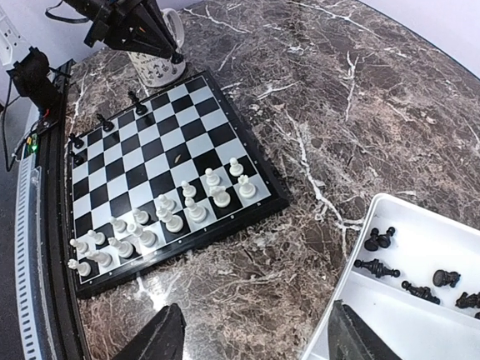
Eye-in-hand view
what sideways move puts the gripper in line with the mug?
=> 16.8 cm left
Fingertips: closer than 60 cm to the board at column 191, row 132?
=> yep
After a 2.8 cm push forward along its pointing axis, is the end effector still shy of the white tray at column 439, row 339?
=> yep
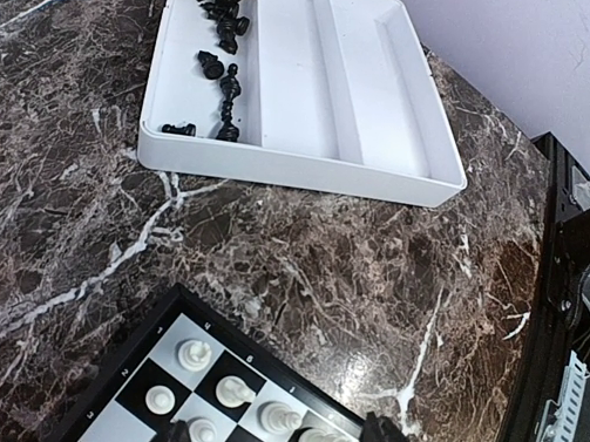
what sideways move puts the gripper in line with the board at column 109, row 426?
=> 8.8 cm left
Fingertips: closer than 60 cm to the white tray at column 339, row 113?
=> yep
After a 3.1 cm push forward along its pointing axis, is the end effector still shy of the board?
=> yep
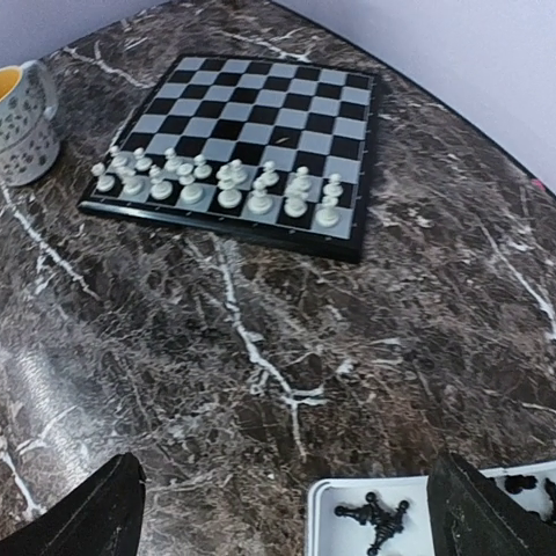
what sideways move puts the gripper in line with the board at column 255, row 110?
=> 3.5 cm left
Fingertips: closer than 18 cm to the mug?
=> nope
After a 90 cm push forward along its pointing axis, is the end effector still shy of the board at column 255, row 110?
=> nope
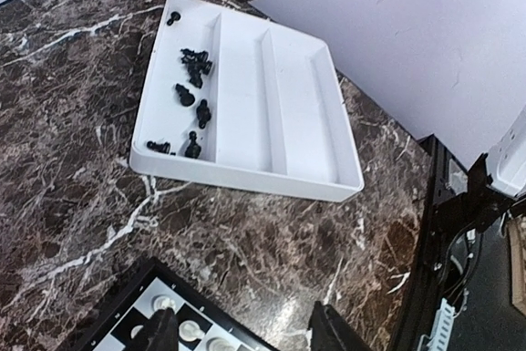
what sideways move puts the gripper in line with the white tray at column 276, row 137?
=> 4.2 cm right
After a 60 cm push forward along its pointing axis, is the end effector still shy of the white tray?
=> nope
